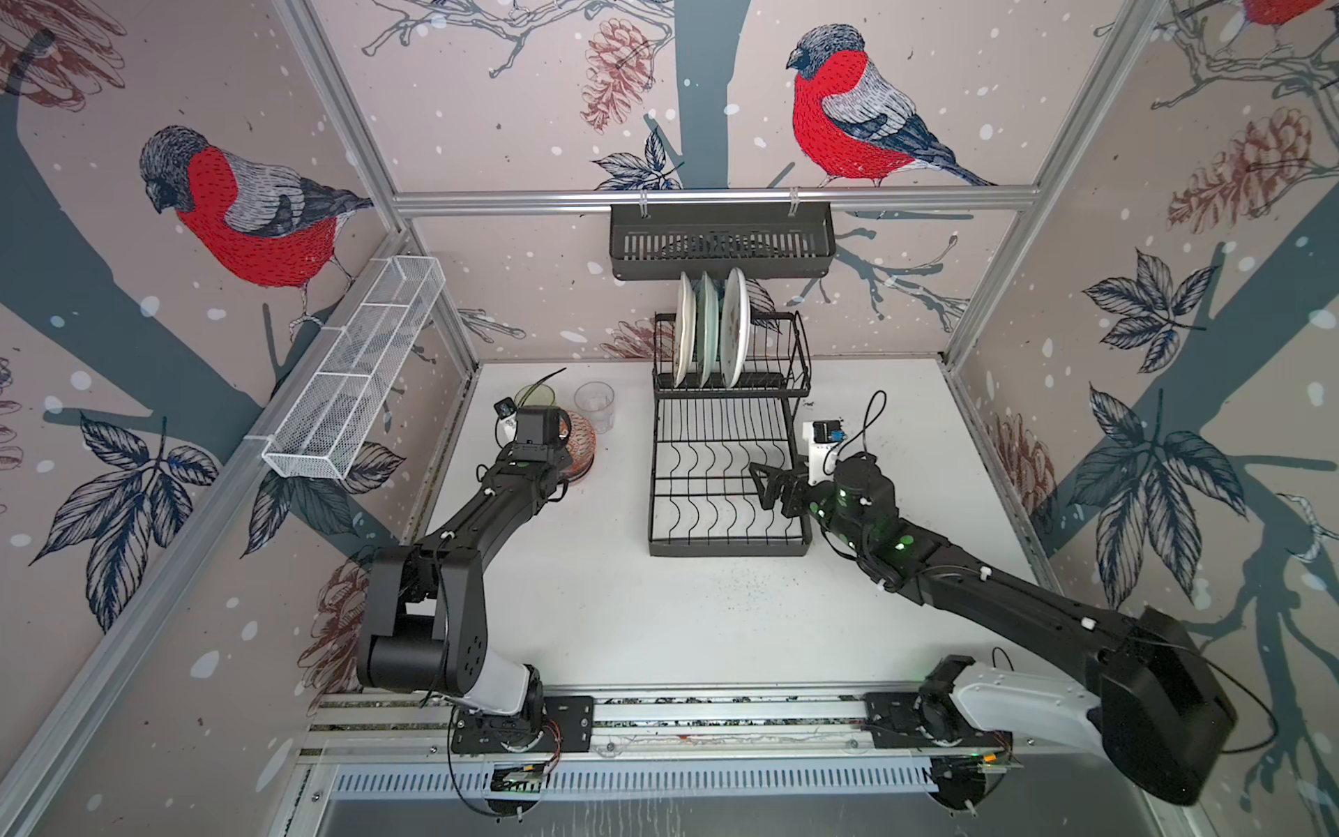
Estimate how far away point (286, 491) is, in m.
0.723
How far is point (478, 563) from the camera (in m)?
0.465
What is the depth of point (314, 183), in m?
0.780
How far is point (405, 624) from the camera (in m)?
0.463
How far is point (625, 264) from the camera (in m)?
0.939
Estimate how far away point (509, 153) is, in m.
0.911
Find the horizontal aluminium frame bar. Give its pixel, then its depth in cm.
(404, 201), 94.4 cm
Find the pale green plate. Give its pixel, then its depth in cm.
(707, 312), 78.0 cm
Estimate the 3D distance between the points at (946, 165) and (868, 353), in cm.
46.8
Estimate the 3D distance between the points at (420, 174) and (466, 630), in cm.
83.9
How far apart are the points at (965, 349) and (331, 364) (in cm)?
129.0
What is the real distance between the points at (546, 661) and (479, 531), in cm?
40.6
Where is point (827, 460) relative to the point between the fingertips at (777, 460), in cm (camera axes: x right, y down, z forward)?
4.4, -1.4, -13.2
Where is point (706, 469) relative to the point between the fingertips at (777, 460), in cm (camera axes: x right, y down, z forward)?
-10.7, 4.1, 19.1
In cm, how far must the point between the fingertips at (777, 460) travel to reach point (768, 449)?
22.3
